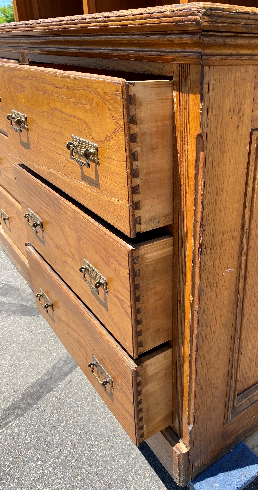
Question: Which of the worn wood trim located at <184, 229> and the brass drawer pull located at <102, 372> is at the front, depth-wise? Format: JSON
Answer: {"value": "worn wood trim"}

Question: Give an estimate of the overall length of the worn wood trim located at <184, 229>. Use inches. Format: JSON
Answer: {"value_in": 22.6}

